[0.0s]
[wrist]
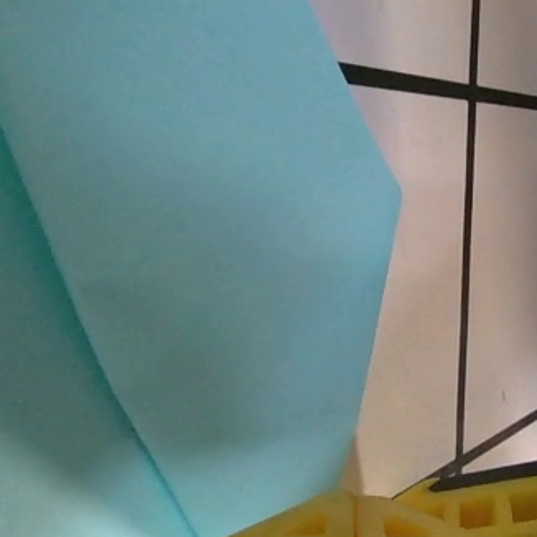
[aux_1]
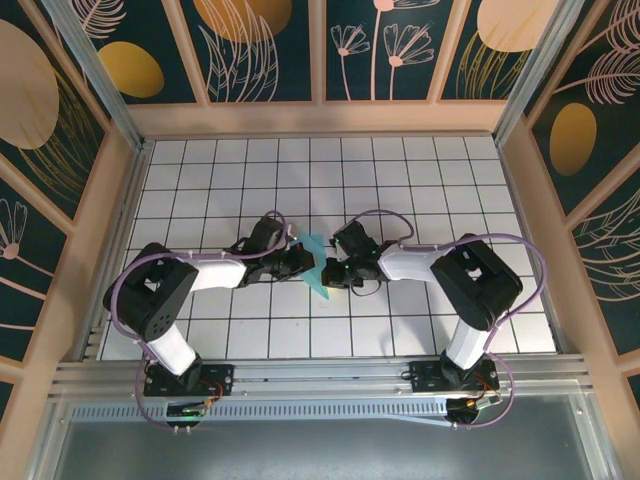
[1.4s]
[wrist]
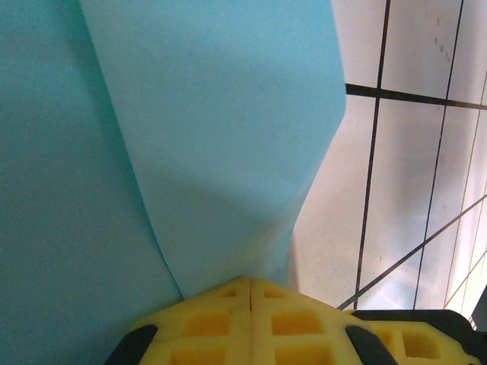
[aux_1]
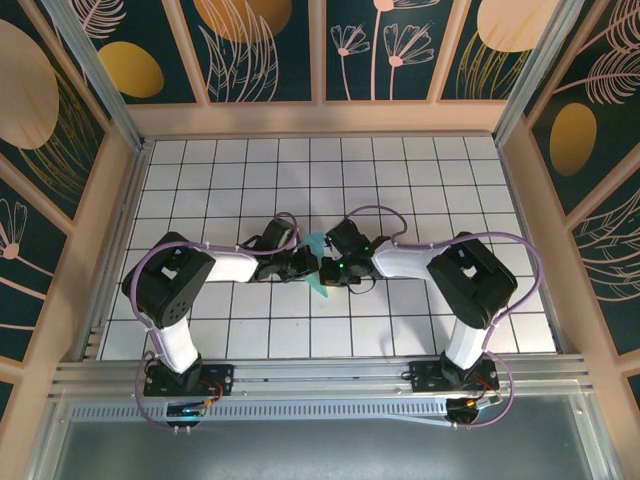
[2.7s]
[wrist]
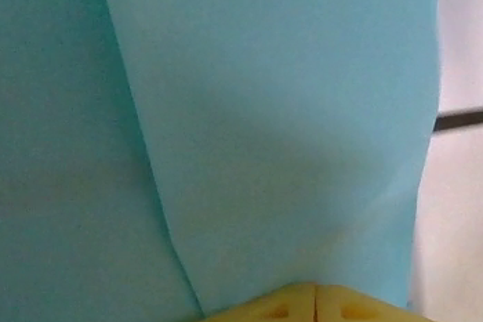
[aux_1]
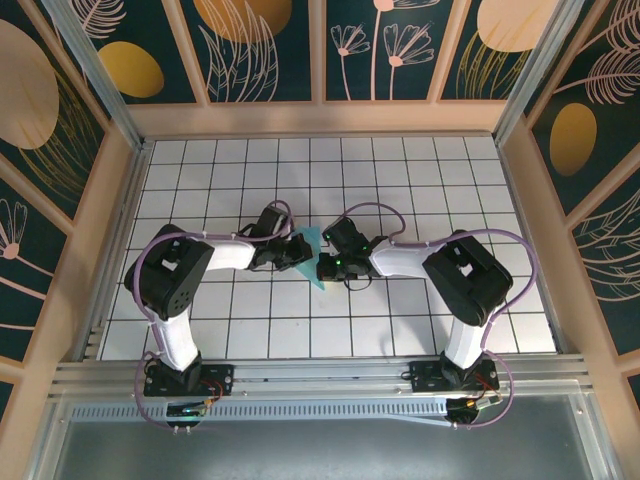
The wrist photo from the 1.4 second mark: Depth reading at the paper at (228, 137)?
7.9 cm
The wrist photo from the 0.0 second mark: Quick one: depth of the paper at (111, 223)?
9.6 cm
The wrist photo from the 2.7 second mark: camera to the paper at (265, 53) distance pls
8.0 cm
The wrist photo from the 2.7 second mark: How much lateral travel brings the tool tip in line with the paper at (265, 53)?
left: 0.7 cm
